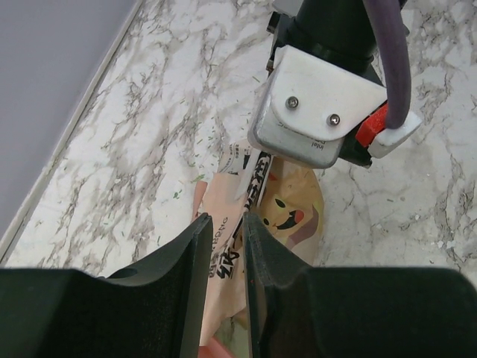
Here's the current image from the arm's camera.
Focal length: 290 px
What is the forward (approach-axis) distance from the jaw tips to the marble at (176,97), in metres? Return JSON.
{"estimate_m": 0.377}
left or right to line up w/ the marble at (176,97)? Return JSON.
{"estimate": "left"}
